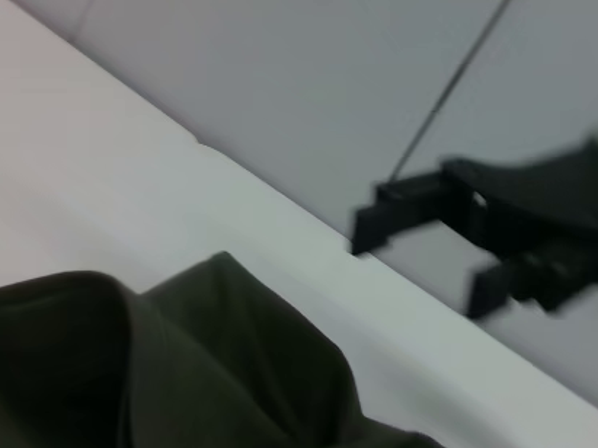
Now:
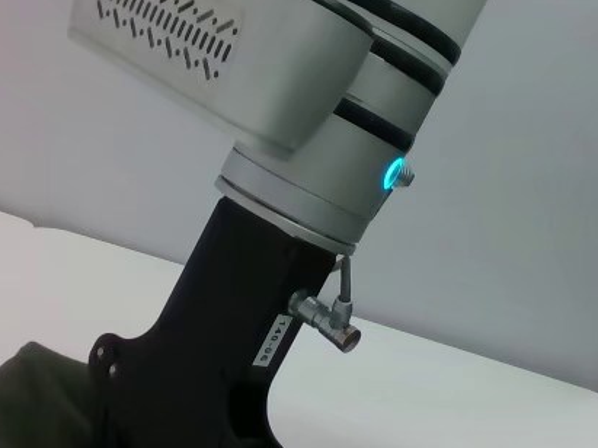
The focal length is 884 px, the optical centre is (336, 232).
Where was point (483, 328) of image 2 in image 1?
out of view
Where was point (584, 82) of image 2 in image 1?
out of view
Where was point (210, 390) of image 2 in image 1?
moved
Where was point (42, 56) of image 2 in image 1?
out of view
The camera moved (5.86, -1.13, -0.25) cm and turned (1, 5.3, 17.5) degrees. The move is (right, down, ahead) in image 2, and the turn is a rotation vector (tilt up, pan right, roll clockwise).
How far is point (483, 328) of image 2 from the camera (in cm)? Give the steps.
Match in image 1: out of view, so can't triangulate
Depth ~ 82.2 cm
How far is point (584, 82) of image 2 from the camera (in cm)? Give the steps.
Match in image 1: out of view, so can't triangulate
Depth ~ 76.8 cm
